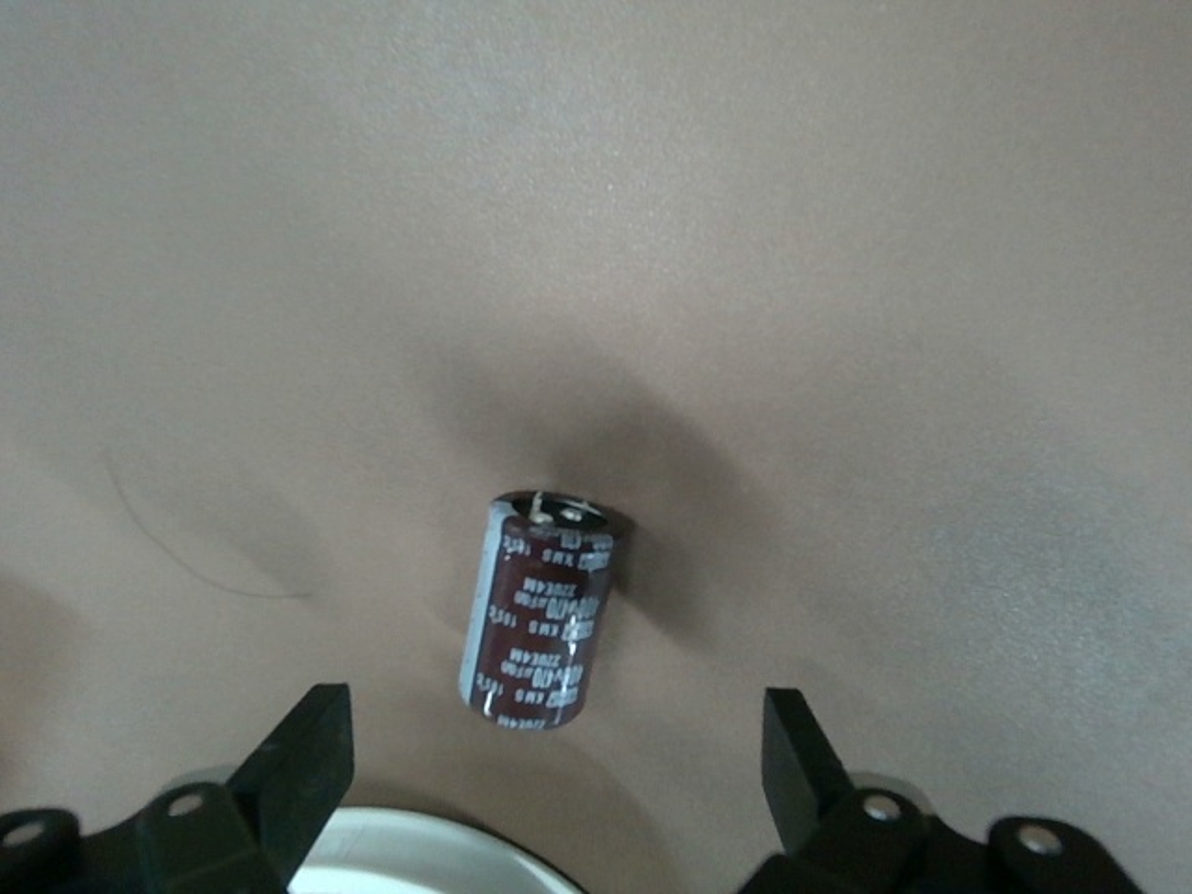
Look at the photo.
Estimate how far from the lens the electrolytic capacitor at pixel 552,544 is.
I'd say 148 mm.
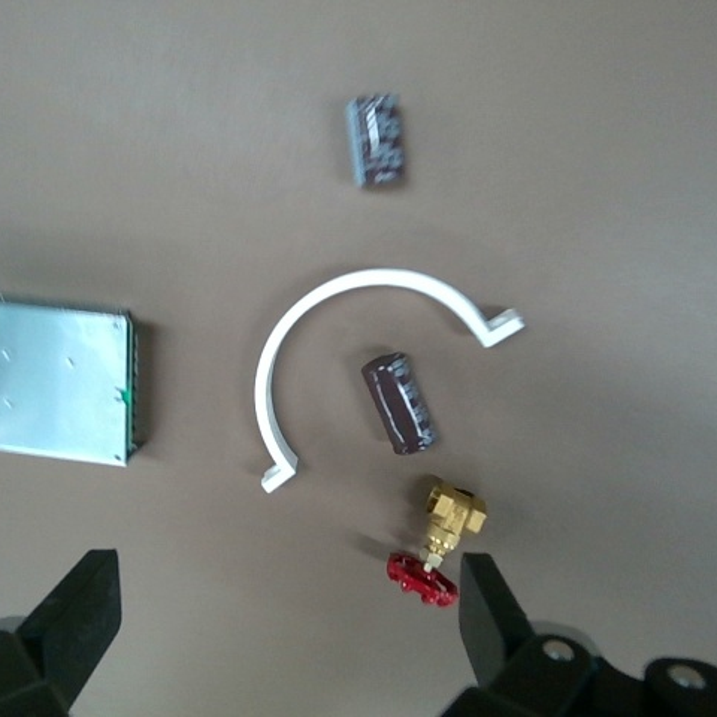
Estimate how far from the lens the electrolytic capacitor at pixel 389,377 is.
I'd say 364 mm.
